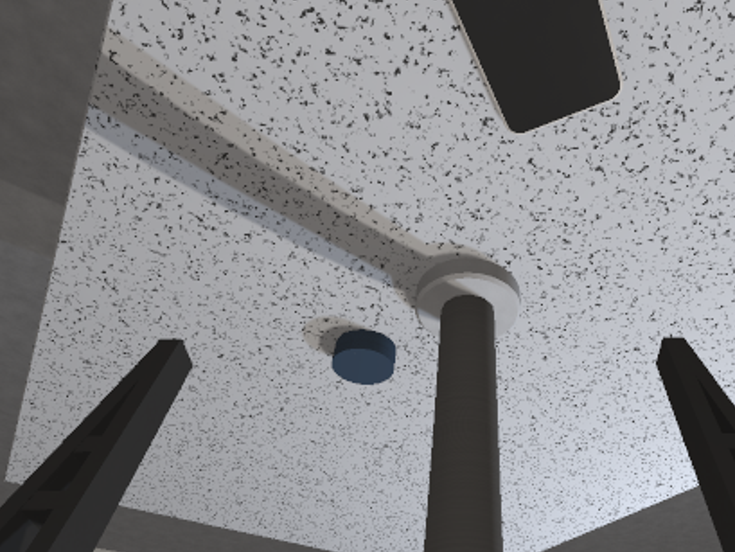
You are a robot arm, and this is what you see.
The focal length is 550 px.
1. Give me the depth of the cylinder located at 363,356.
~0.513 m
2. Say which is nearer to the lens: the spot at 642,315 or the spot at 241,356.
the spot at 642,315
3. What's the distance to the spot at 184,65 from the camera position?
~0.361 m
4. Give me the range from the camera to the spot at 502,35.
~0.303 m
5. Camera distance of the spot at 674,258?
~0.404 m
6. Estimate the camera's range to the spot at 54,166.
~1.680 m
